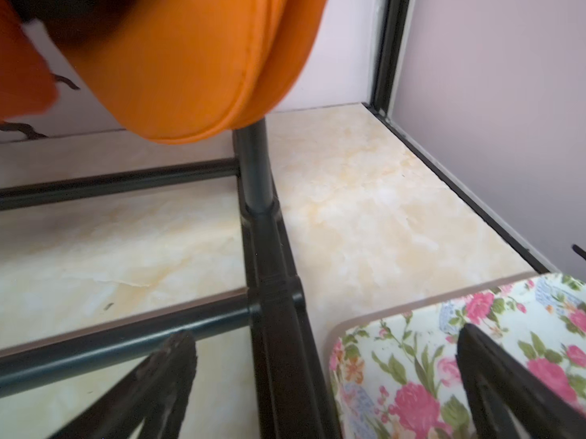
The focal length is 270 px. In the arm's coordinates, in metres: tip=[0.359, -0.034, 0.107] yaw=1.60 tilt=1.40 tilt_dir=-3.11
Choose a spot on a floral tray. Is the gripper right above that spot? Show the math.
Floral tray: pixel (395, 376)
Spot straight below the gripper: (331, 431)
Error right in the picture: about 0.042 m
Error up in the picture: about 0.029 m
Picture right, in the arm's axes = (cos(yaw), sin(yaw)) = (cos(1.60), sin(1.60)) = (-0.029, 1.000)
Picture up, in the arm's axes = (-sin(yaw), cos(yaw)) = (-1.000, -0.029)
Move = error right * picture right + error up * picture up = 0.042 * (-0.029, 1.000) + 0.029 * (-1.000, -0.029) = (-0.030, 0.041) m
Target = tip + move = (0.359, -0.034) + (-0.030, 0.041) = (0.329, 0.007) m
Length of the move = sqrt((-0.030)^2 + 0.041^2) = 0.051 m
Lined up (within 0.02 m)? 0.051 >= 0.02, so no
